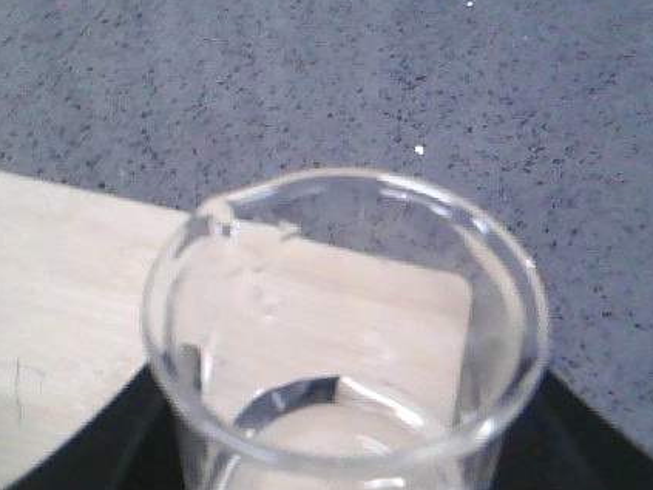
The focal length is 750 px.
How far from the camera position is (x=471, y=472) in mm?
119

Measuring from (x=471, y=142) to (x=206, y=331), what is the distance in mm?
209

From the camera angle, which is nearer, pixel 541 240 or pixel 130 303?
pixel 130 303

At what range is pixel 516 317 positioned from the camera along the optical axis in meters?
0.115

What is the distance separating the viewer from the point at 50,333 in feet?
0.762

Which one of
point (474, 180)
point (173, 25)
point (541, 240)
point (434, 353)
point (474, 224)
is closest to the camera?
point (474, 224)

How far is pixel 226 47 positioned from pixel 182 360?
27.2 centimetres

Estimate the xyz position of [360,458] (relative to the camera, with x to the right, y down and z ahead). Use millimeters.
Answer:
(4, 25, 91)

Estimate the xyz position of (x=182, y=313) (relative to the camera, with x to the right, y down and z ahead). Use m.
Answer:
(-0.021, 0.010, 0.111)

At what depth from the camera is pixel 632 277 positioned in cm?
26.0

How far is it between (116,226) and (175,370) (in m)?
0.164

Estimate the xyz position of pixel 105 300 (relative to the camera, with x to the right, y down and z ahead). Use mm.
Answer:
(-68, 17, 239)

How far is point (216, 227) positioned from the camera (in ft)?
0.369

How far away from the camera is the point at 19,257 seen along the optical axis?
25.1 cm

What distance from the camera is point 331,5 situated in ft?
1.234

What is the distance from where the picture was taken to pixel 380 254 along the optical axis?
4.69 inches

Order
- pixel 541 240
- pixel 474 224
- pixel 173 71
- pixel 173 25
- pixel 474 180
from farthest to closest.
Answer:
pixel 173 25
pixel 173 71
pixel 474 180
pixel 541 240
pixel 474 224

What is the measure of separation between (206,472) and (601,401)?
0.516 feet

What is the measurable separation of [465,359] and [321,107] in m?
0.219

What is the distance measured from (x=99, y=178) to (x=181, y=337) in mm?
204

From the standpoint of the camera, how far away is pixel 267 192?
0.113 m

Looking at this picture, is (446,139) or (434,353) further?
(446,139)

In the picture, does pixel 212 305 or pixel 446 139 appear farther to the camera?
pixel 446 139
